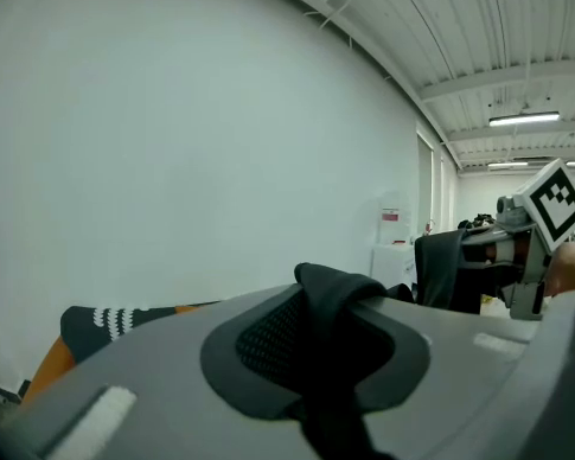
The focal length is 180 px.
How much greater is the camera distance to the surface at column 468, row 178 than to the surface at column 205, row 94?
305 cm

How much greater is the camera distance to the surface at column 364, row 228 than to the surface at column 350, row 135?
21 cm

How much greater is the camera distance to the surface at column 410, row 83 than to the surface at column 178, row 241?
71 cm

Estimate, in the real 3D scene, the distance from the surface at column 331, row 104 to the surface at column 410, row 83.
159 cm

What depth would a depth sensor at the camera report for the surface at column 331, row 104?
108 cm

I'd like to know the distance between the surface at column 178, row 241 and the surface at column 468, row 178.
695 cm

